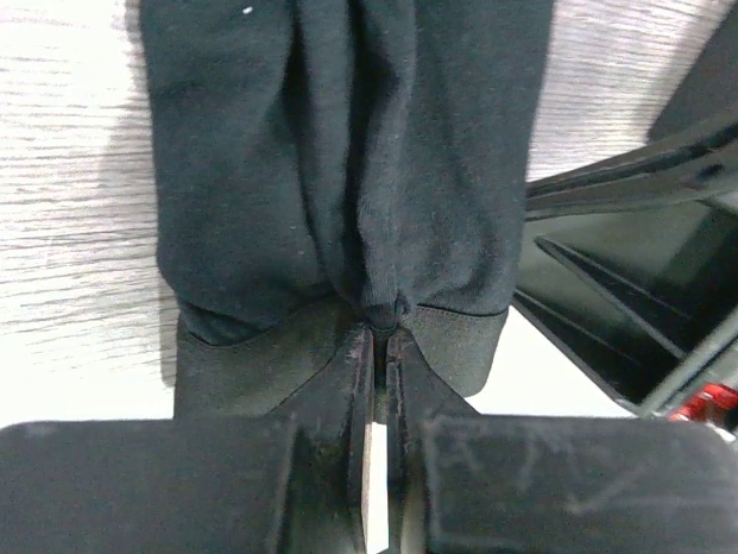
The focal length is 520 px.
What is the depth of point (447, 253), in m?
0.15
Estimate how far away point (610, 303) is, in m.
0.14
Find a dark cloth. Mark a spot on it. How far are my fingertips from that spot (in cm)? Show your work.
Where the fingertips would meet: at (376, 333), depth ≈ 14.9 cm
Dark cloth: at (345, 93), depth ≈ 12.5 cm
Forward = object depth - fingertip depth = 12.5 - 14.9 = -2.4 cm
Right of the fingertips ≈ -0.7 cm
Down from the fingertips ≈ -6.1 cm
Straight-line distance = √(forward² + right² + down²) = √((-2.4)² + (-0.7)² + (-6.1)²) = 6.6 cm
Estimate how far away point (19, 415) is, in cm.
12.6
